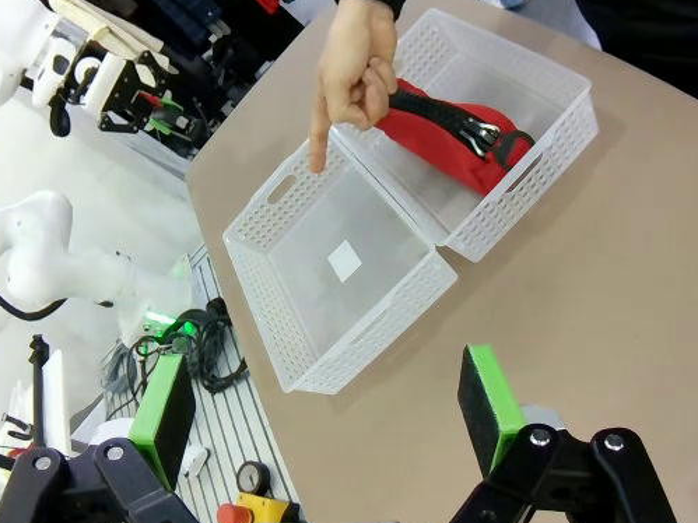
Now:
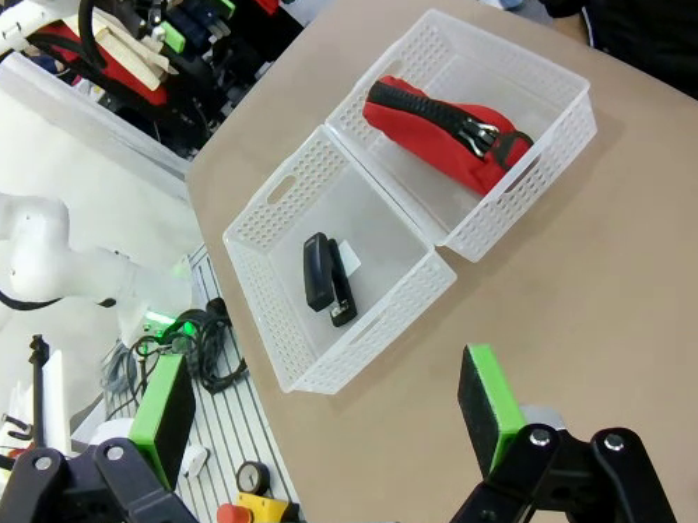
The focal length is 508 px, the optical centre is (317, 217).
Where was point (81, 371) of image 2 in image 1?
[81, 371]
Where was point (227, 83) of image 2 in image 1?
[227, 82]
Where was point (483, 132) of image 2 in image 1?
[484, 131]
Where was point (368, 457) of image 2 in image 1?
[369, 458]
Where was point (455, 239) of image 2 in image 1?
[456, 239]
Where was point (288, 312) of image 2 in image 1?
[289, 312]
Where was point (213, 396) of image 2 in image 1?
[213, 396]
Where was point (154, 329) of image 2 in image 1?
[154, 329]
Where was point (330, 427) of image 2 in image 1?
[331, 427]
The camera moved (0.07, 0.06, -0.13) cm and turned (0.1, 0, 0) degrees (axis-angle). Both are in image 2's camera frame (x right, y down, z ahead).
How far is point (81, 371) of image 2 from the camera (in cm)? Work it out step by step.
Match in image 1: (81, 371)
Lens distortion: too large to triangulate
Depth ~ 239.5 cm
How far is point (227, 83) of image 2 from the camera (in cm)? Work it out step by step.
Match in image 1: (227, 82)
Lens distortion: small
Without the rotation = (227, 82) rotated by (-0.1, 0, 0) degrees = (227, 83)
Parallax in x = 227 - 227 = 0 px, too small to triangulate
Depth ~ 318.5 cm
